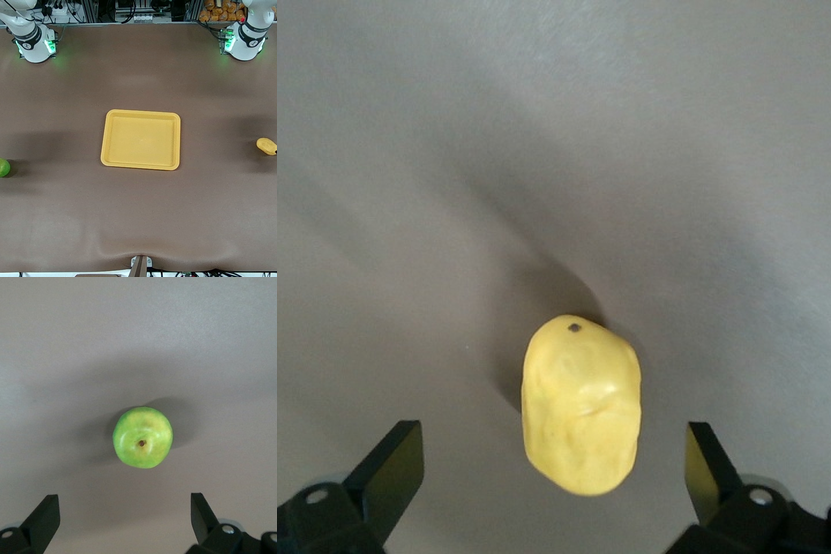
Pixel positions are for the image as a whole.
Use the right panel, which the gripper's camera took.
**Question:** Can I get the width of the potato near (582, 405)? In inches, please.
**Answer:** 2

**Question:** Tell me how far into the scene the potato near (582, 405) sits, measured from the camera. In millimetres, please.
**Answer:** 160

